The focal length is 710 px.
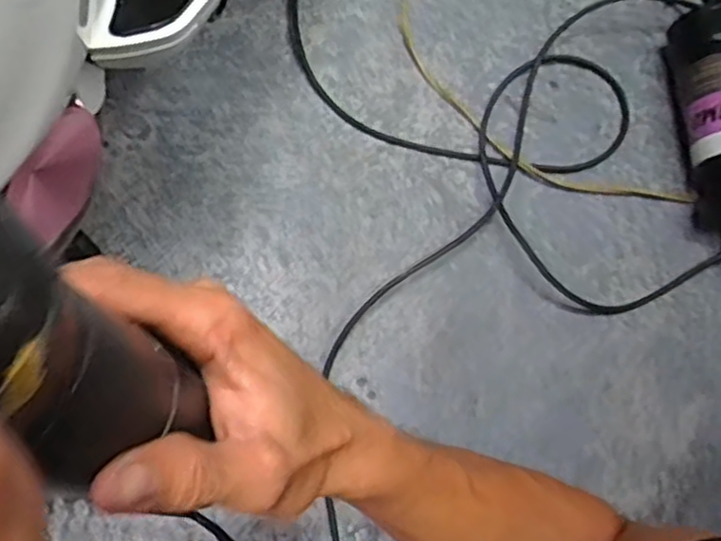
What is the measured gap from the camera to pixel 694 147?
0.83 m

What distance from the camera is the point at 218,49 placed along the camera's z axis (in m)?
0.83

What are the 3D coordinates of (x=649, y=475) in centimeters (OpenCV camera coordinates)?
(28.8, 20.6, 73.8)

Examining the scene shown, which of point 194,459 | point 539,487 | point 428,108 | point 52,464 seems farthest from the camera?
point 428,108

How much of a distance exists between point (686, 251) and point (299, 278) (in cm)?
43.1

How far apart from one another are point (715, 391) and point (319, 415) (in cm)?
62.8

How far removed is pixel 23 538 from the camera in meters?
0.11

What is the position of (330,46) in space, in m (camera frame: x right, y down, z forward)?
(-0.036, -0.265, 0.845)

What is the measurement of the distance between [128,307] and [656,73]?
2.627 ft

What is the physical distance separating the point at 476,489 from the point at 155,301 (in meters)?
0.20

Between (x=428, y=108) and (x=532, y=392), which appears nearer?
(x=532, y=392)

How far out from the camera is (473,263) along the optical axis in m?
0.80

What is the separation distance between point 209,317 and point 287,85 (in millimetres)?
627

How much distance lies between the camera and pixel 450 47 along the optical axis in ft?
2.84

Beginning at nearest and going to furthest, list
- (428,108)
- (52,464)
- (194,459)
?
(194,459), (52,464), (428,108)

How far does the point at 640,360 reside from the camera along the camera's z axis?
0.78 meters

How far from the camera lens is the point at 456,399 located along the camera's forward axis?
74.6cm

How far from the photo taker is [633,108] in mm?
863

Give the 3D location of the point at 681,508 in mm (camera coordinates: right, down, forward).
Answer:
(316, 235, 729)

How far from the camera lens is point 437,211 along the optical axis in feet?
2.63

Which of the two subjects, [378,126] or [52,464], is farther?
[378,126]

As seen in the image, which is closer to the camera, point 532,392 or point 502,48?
point 532,392

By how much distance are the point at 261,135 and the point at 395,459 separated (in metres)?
0.57
